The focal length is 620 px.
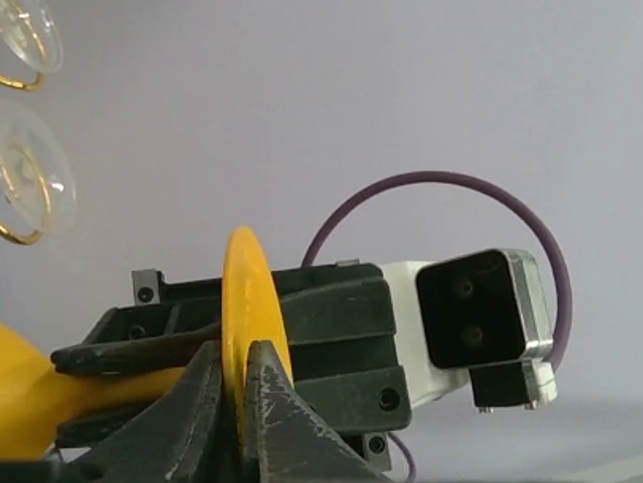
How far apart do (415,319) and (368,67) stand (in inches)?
22.97

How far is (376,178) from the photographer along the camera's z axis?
78.9 cm

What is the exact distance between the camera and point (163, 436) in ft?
0.279

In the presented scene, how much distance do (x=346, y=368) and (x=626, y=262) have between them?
0.687 m

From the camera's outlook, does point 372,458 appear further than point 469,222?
No

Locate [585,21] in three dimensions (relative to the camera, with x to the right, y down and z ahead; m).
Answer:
(0.315, -0.264, 0.763)

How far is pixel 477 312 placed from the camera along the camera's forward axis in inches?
9.30

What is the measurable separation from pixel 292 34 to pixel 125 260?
14.21 inches

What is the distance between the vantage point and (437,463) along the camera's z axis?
0.817 metres

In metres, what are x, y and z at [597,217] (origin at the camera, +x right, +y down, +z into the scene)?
(0.341, -0.029, 0.788)

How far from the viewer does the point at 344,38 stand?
0.775 metres

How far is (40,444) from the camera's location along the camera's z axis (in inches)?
6.15

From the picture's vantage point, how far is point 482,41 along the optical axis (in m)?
0.770

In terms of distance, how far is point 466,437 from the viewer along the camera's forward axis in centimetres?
81.5

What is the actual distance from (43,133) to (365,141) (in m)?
0.525

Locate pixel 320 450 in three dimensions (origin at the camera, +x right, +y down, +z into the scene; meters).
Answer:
(0.000, 0.028, 0.083)

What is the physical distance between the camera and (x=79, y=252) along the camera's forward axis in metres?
0.795

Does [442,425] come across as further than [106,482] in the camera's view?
Yes

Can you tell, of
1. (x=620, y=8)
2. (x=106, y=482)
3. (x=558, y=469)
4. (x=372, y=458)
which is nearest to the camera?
(x=106, y=482)

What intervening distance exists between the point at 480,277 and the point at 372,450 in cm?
7.6

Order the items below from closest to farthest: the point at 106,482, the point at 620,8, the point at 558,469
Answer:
the point at 106,482 → the point at 620,8 → the point at 558,469

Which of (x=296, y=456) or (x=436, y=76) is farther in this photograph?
(x=436, y=76)
